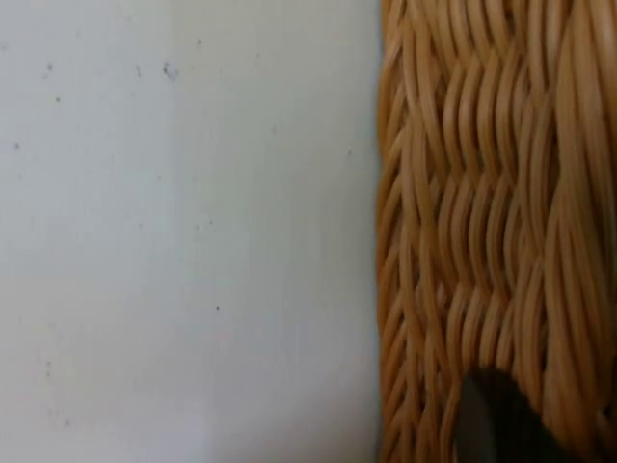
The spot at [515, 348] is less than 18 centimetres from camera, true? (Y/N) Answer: Y
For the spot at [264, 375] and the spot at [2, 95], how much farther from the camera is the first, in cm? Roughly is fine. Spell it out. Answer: four centimetres
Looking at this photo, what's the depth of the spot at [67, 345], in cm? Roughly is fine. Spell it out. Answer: eleven centimetres
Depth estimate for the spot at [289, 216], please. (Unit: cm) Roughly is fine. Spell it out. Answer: fourteen centimetres
